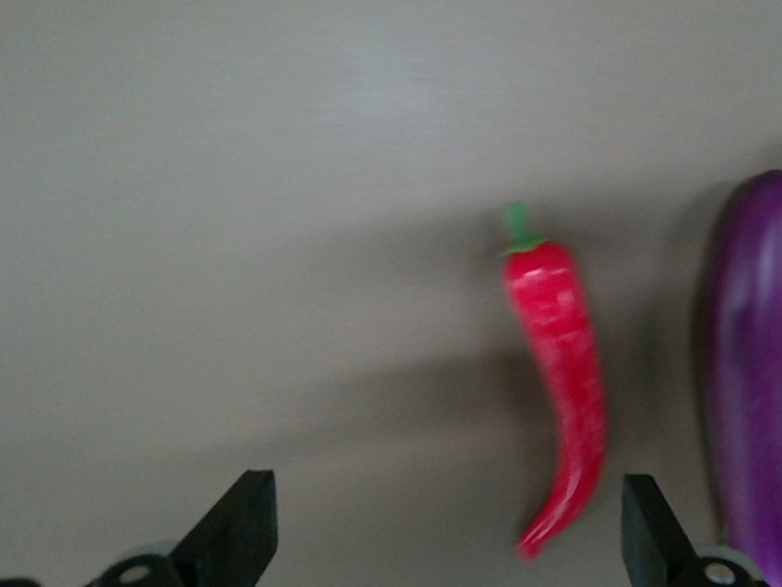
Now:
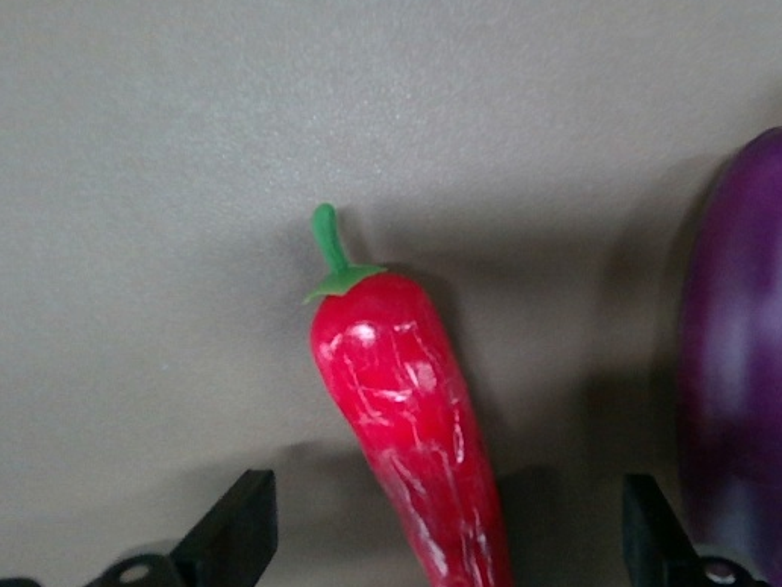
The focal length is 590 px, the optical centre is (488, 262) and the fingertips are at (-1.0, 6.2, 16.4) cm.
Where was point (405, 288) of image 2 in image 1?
[561, 250]
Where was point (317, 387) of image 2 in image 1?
[494, 307]
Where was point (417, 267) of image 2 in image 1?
[558, 238]
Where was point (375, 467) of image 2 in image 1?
[534, 348]
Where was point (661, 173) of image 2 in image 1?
[700, 190]
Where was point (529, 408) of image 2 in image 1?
[618, 322]
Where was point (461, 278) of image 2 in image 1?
[581, 243]
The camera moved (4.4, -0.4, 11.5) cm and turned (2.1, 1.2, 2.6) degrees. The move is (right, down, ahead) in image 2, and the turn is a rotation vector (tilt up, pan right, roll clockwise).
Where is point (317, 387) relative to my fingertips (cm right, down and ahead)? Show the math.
Match in image 1: (494, 307)
Lens distortion: small
Corrected for the turn = (494, 307) rotated by (-2.1, -1.2, -2.6) degrees = (484, 329)
Shift in x = 484 − 317 = 167 px
Pixels from centre = 484 − 488 = -4 px
Depth = (focal length × move right − pixels from centre × move ahead) / shift = (590 × 4.4 − (-4) × 11.5) / 167 = (2596 − (-46)) / 167 = 2642 / 167 = 15.8 cm
Right of the camera = (x − centre x) × depth / focal length = (317 − 488) × 15.8 / 590 = -4.6 cm
Down from the camera = (y − centre y) × depth / focal length = (387 − 262) × 15.8 / 590 = 3.3 cm
Offset = (right, down, depth) − fingertips = (-4.6, 3.3, 15.8) − (-1.0, 6.2, 16.4) = (-3.6, -2.9, -0.6) cm
If I closed now, would that point be between the fingertips? no
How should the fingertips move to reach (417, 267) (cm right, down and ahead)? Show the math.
Match in image 1: (558, 238)
Lens distortion: small
Corrected for the turn = (558, 238) rotated by (-2.1, -1.2, -2.6) degrees = (545, 257)
Shift in x = 545 − 417 = 128 px
Pixels from centre = 545 − 488 = 57 px
Depth = (focal length × move right − pixels from centre × move ahead) / shift = (590 × 4.4 − 57 × 11.5) / 128 = (2596 − 655.5) / 128 = 1940.5 / 128 = 15.2 cm
Right of the camera = (x − centre x) × depth / focal length = (417 − 488) × 15.2 / 590 = -1.8 cm
Down from the camera = (y − centre y) × depth / focal length = (267 − 262) × 15.2 / 590 = 0.1 cm
Offset = (right, down, depth) − fingertips = (-1.8, 0.1, 15.2) − (-1.0, 6.2, 16.4) = (-0.8, -6.1, -1.2) cm
If I closed now, would that point be between the fingertips? no
